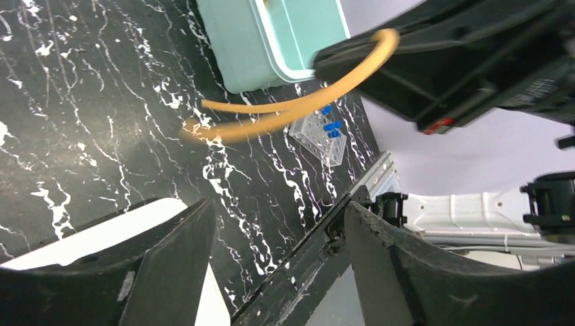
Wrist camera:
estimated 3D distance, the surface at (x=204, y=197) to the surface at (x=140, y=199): 9.1 cm.
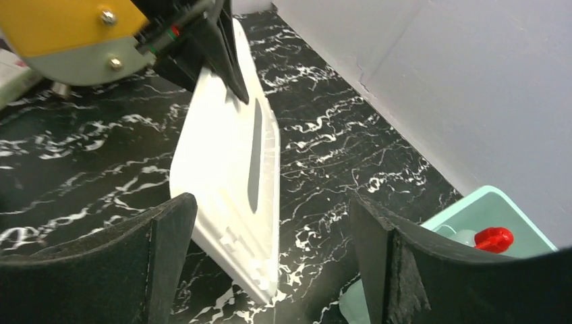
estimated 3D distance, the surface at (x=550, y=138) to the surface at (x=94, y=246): 67.3 cm.
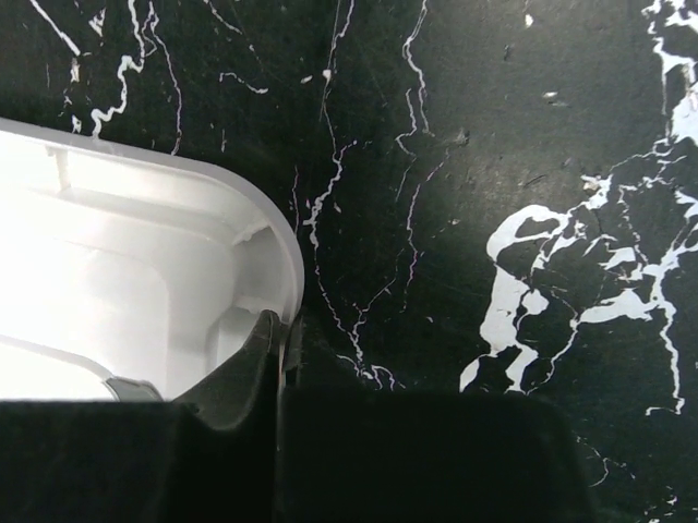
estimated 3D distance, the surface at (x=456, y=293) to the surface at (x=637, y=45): 7.6 cm.
